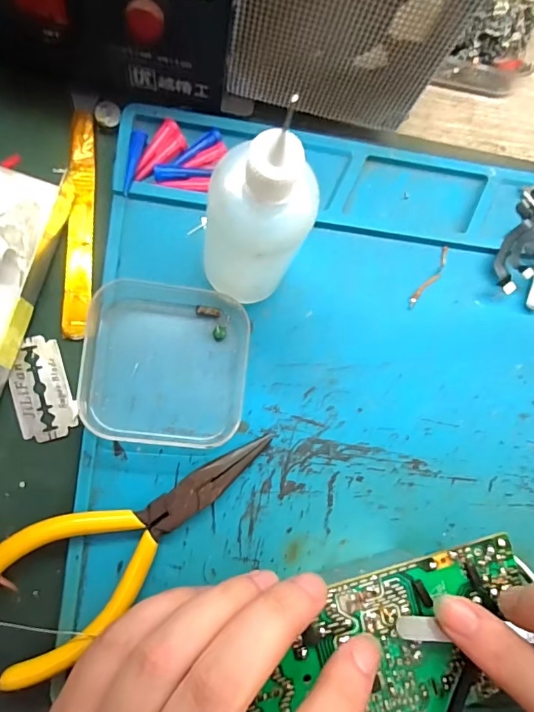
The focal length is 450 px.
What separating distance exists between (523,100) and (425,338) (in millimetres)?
139

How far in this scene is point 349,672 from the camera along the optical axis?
5.46 inches

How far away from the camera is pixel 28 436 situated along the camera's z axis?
17.3 centimetres

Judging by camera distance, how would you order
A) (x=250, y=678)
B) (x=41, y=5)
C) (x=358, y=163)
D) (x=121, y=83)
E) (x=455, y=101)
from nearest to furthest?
(x=250, y=678) < (x=41, y=5) < (x=121, y=83) < (x=358, y=163) < (x=455, y=101)

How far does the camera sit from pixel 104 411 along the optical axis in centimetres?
17.7

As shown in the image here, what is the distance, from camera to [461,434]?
0.20 meters

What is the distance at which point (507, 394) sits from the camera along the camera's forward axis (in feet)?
0.69

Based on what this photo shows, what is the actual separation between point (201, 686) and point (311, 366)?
12.6 cm

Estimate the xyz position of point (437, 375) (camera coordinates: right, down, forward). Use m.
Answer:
(0.077, 0.010, 0.206)

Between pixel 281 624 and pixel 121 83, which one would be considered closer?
pixel 281 624

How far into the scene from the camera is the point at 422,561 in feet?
0.55

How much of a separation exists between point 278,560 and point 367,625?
0.04 metres

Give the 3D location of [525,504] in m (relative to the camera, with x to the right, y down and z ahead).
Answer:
(0.118, 0.068, 0.202)

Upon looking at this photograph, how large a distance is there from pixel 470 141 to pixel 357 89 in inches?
2.81

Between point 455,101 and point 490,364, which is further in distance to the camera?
point 455,101

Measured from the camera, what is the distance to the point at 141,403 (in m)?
0.18

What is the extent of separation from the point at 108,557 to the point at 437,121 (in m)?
0.25

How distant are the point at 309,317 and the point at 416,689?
0.500 feet

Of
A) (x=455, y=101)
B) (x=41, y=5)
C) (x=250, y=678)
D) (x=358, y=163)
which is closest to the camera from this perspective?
(x=250, y=678)

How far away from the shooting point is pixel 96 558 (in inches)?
6.63

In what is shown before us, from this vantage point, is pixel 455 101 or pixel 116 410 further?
pixel 455 101

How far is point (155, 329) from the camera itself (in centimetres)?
18.7

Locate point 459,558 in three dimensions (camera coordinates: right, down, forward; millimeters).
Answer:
(75, 79, 170)
